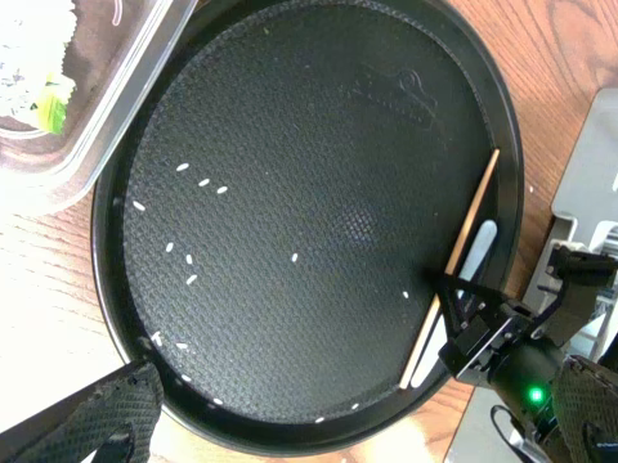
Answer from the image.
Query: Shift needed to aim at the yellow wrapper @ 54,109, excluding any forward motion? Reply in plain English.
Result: 5.3 inches to the left and 1.6 inches up should do it.
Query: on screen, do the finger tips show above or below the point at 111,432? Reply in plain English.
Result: The finger tips appear above the point at 111,432 in the image.
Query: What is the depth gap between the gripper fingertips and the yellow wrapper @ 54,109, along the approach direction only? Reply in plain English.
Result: I'd say 4.7 inches.
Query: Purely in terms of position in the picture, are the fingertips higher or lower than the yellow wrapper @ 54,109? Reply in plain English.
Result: The fingertips are lower in the picture.
